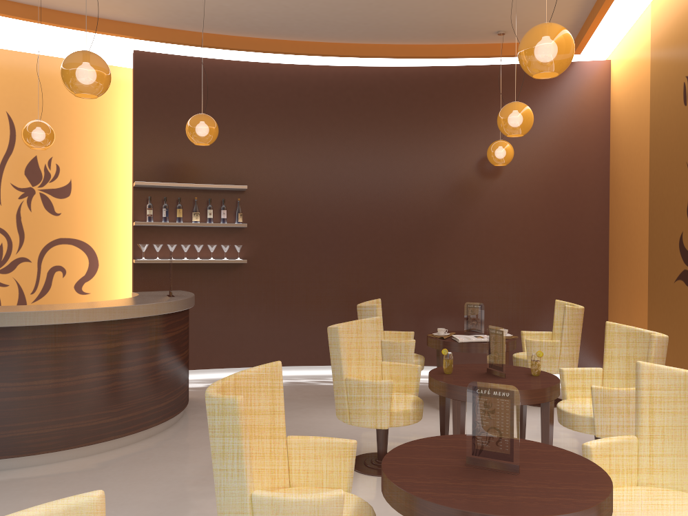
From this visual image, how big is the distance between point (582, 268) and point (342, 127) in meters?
3.36

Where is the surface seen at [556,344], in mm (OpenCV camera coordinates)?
(2038, 824, 5855)

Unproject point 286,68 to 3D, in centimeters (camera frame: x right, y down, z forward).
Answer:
(-71, -231, 745)

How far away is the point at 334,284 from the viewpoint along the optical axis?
297 inches

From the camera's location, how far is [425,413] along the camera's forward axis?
5.74 m

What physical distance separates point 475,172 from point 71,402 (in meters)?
5.16

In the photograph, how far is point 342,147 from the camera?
753 cm

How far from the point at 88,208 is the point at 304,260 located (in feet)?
8.89

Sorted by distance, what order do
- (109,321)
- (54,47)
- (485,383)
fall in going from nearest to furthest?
(485,383) < (109,321) < (54,47)

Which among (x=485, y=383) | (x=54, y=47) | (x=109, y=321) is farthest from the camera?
(x=54, y=47)

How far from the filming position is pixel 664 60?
5338 mm

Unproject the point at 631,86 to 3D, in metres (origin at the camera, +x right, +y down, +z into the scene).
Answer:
(3.00, -1.79, 6.38)

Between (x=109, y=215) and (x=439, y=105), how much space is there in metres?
4.29

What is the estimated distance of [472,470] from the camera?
2.37m

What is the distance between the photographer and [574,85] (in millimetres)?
7302

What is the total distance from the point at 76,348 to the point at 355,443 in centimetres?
260

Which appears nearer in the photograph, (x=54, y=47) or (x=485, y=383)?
(x=485, y=383)

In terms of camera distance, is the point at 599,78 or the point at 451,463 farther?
the point at 599,78

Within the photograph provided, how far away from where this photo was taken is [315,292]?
7527 millimetres

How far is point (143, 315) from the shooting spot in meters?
4.77

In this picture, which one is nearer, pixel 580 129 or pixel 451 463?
pixel 451 463

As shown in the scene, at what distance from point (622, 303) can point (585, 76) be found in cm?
273

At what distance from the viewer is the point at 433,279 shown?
7.54 m
